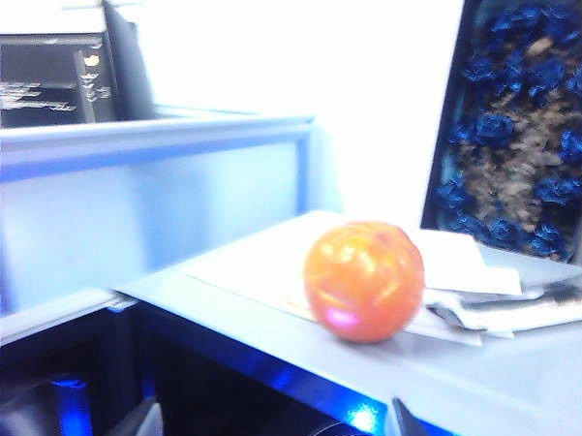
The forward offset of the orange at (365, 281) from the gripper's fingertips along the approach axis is 0.135 metres.
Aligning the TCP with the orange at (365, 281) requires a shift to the right.
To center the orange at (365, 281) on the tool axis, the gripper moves 0.034 metres to the right and 0.072 metres down.
